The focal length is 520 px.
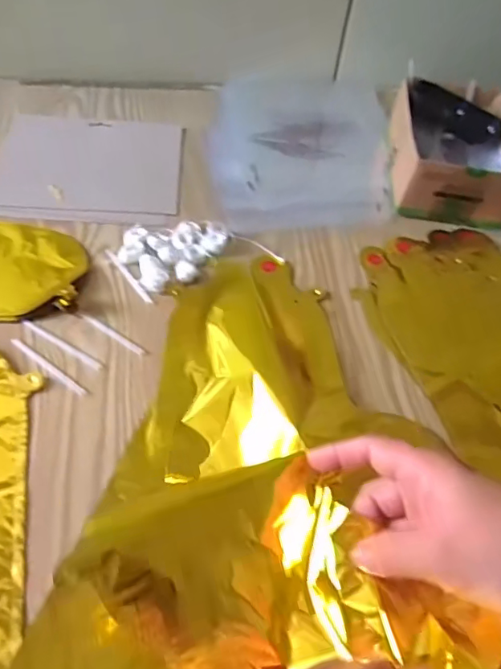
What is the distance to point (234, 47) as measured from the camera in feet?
2.348

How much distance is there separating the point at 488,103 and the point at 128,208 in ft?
1.505

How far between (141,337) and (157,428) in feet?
0.300

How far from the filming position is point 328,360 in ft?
1.424

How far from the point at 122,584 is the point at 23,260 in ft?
1.059

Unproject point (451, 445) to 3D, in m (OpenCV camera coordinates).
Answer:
(0.159, 0.088, 0.415)

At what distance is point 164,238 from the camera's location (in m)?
0.519

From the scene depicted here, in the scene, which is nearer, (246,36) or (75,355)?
(75,355)

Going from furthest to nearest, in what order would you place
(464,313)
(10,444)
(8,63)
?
(8,63), (464,313), (10,444)

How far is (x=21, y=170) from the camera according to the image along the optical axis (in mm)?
582

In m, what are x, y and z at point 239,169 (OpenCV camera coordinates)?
(-0.013, -0.193, 0.615)

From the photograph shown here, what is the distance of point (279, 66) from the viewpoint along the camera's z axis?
28.58 inches

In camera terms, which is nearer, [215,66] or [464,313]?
[464,313]

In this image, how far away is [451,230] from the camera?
58.3cm

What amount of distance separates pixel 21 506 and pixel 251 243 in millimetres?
311

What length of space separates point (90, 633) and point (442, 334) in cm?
36.5

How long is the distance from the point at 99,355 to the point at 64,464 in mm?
97

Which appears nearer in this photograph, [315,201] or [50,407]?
[50,407]

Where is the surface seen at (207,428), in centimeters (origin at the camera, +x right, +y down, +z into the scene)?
(-3.1, 6.8, 38.4)

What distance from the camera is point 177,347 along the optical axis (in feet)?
1.409

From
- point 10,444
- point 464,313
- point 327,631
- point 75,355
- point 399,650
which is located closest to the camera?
point 399,650

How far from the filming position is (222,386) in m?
0.393

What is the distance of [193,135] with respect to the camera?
65.2 centimetres
